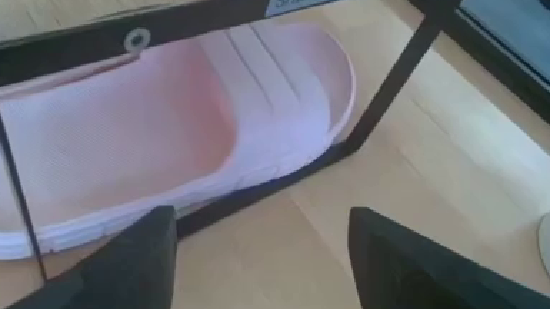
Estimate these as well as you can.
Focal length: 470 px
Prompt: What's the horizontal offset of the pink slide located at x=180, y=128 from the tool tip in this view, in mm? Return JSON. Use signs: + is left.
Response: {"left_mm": 37}

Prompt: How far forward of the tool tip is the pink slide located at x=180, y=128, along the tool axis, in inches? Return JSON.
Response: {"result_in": 5.9}

